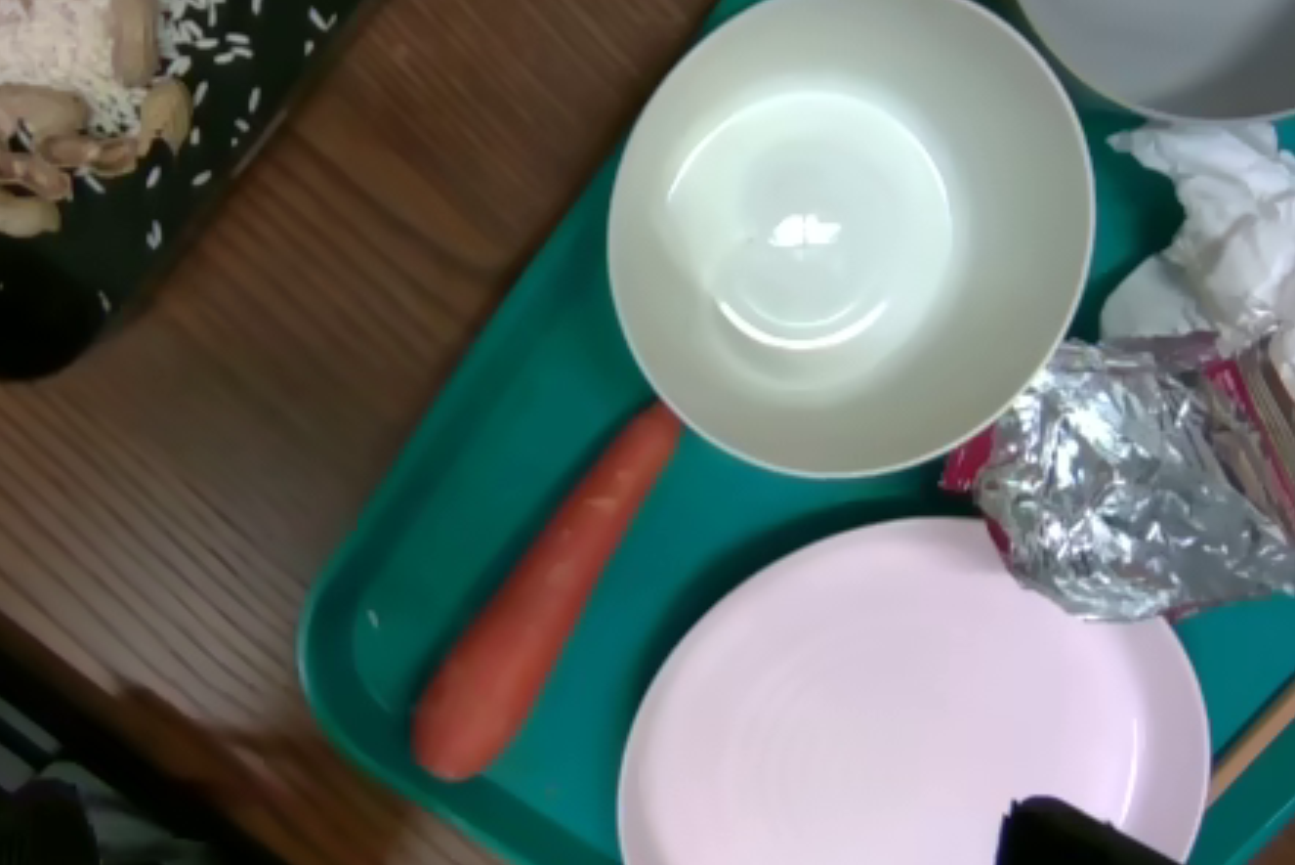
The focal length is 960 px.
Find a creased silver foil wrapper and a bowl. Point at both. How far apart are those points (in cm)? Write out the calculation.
Creased silver foil wrapper: pixel (1141, 479), depth: about 25.0 cm
Bowl: pixel (854, 197), depth: about 27.2 cm
Offset in the image plane: about 10.6 cm
Depth offset = 27.2 - 25.0 = 2.2 cm
Straight-line distance = sqrt(offset in the image plane^2 + depth offset^2) = sqrt(10.6^2 + 2.2^2) = 10.8 cm
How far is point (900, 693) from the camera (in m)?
0.309
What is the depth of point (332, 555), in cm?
28.4
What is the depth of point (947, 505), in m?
0.296
